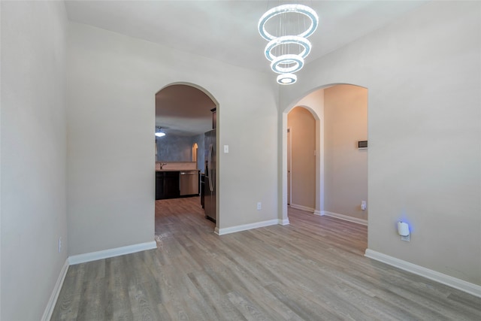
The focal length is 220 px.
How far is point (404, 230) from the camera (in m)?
2.445
